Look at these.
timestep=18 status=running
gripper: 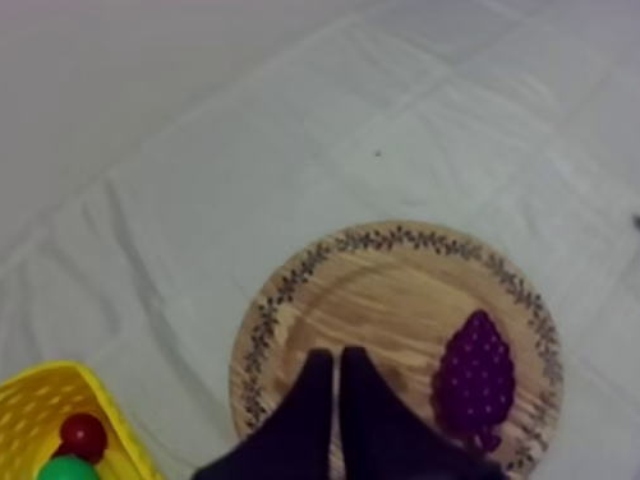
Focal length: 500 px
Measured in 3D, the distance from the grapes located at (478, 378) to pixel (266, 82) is 19.8 in.
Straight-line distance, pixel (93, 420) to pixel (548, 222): 21.2 in.
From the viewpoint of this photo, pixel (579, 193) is 21.3 in away.
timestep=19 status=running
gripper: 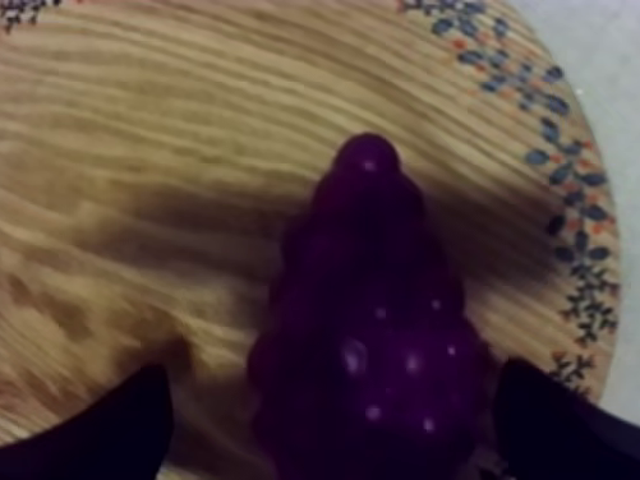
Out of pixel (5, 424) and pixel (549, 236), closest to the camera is pixel (549, 236).
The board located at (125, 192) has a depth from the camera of 7.5 in.
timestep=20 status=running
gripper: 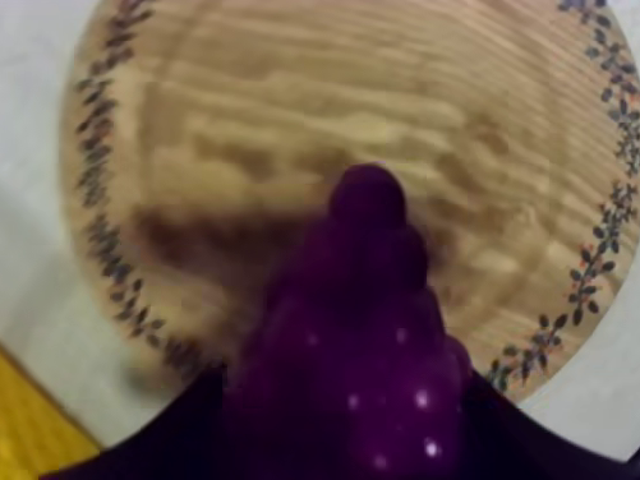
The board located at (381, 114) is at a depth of 9.5 in.
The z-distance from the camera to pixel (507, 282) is 9.9 in.
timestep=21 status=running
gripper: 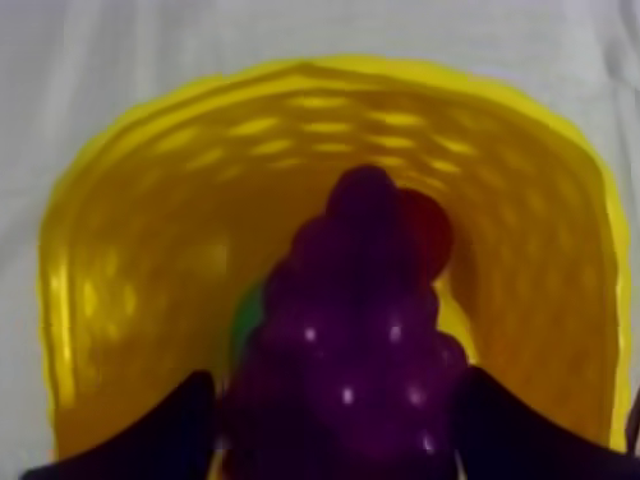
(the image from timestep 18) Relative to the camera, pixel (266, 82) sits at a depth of 27.4 in.
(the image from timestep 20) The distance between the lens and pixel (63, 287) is 11.3 in.
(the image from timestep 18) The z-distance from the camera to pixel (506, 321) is 18.7 in.
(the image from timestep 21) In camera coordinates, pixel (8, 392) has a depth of 11.3 in.
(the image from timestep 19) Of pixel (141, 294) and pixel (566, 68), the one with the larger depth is pixel (141, 294).
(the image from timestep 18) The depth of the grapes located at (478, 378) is 16.7 in.
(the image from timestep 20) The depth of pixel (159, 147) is 10.2 in.
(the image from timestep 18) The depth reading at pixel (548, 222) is 20.9 in.
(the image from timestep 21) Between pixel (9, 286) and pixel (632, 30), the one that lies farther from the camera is pixel (9, 286).
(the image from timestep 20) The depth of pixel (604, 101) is 8.9 in.
